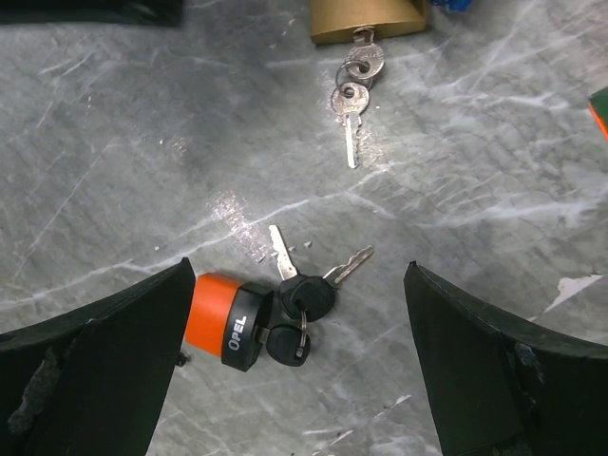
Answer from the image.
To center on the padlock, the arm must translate left.
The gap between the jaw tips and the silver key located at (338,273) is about 6.3 cm.
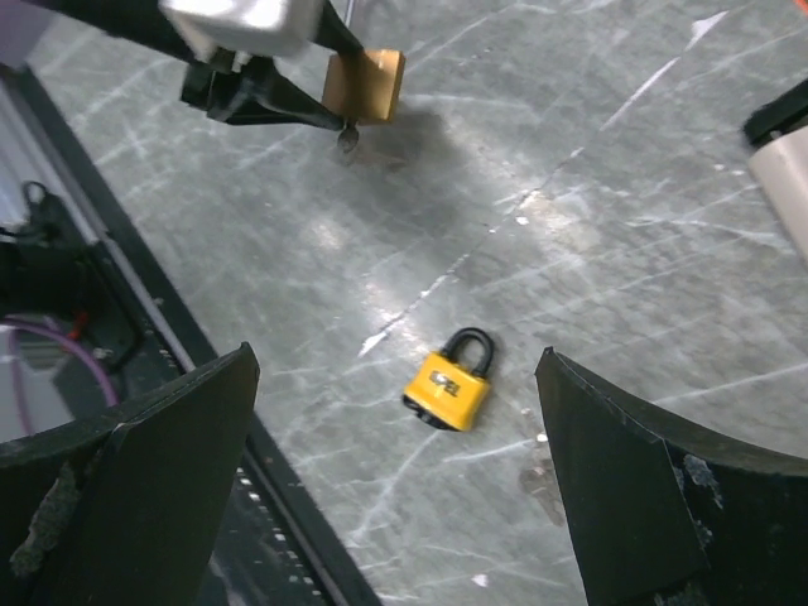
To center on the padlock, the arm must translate right.
